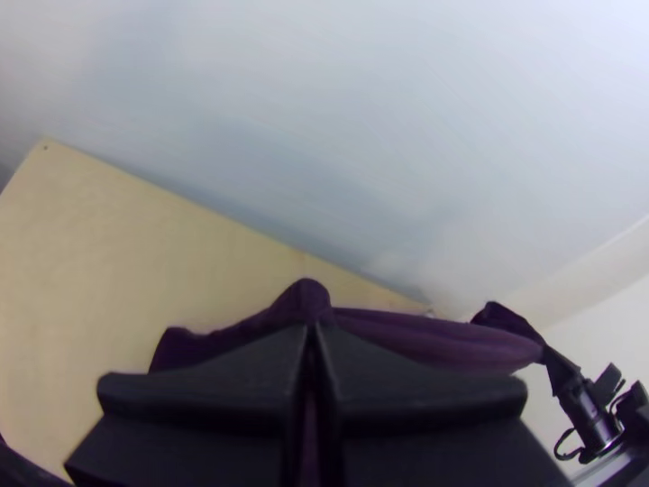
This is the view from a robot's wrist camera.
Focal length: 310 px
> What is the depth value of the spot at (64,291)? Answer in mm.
Looks like 332 millimeters.
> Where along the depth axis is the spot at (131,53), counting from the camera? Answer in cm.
Around 31.9 centimeters.
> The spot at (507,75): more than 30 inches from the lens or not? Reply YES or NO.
NO
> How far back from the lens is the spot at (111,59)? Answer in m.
Close to 0.316 meters.
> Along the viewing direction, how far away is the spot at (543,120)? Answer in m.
0.433 meters, roughly.
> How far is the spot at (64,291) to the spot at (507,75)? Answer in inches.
My estimate is 29.3 inches.
